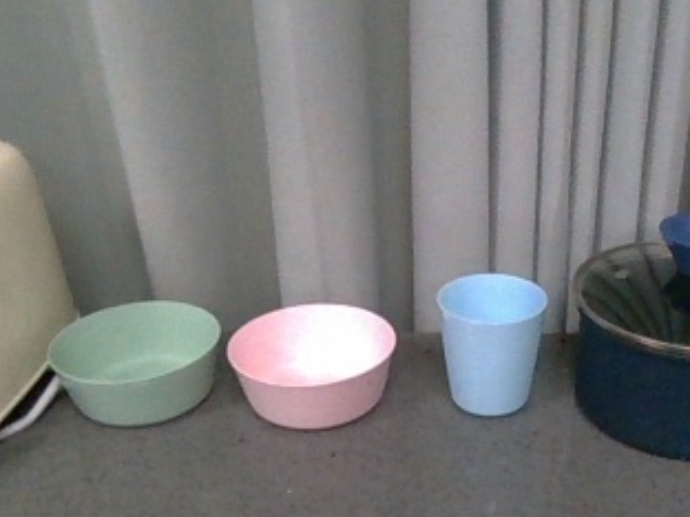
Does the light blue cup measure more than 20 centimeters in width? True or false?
false

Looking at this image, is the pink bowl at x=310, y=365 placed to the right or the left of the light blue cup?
left

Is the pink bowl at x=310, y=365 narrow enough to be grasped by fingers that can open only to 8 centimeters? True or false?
false

